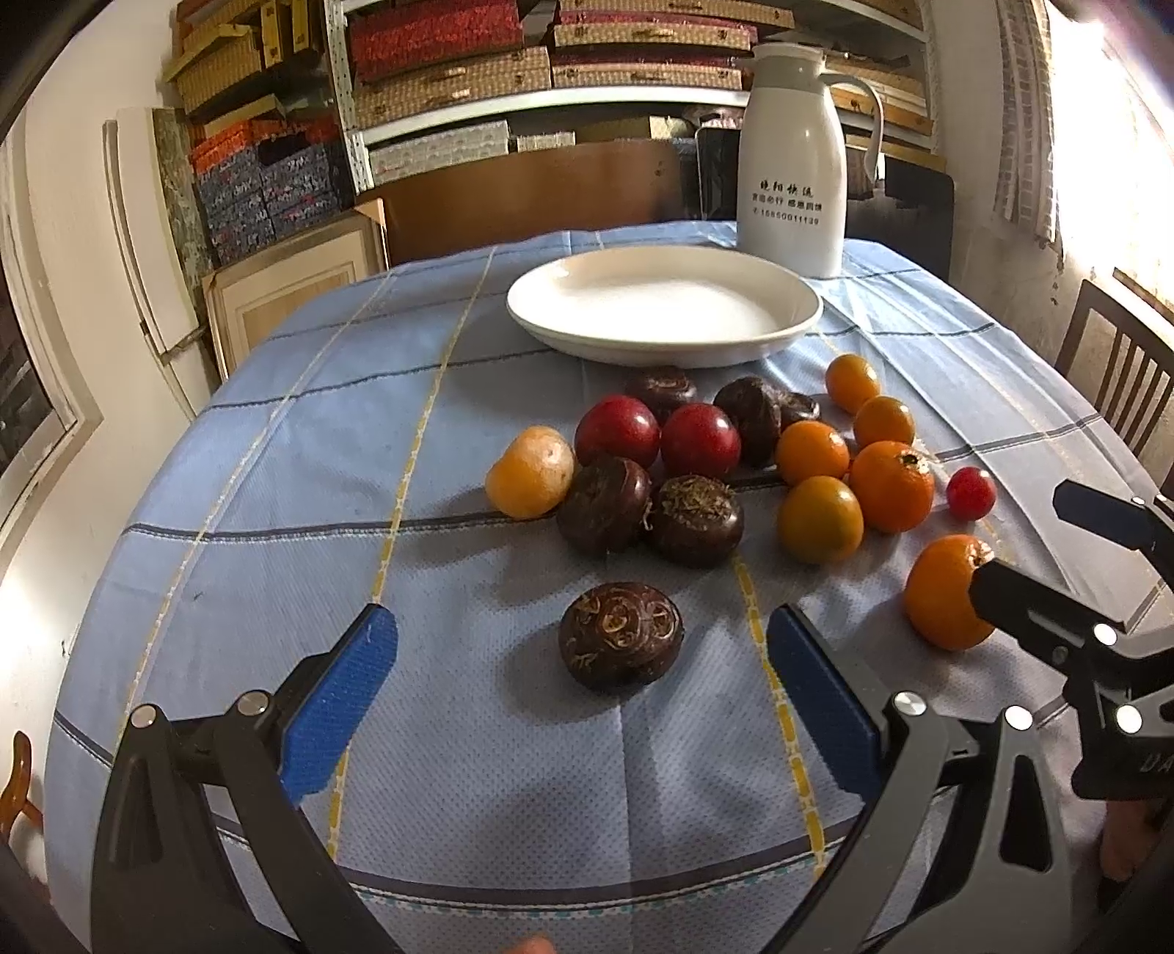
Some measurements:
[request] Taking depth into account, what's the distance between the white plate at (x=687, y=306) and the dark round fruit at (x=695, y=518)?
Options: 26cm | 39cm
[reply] 26cm
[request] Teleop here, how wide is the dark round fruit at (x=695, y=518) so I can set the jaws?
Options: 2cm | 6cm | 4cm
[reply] 4cm
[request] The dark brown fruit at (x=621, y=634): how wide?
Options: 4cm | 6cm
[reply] 4cm
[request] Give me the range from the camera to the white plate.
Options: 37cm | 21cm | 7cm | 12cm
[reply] 37cm
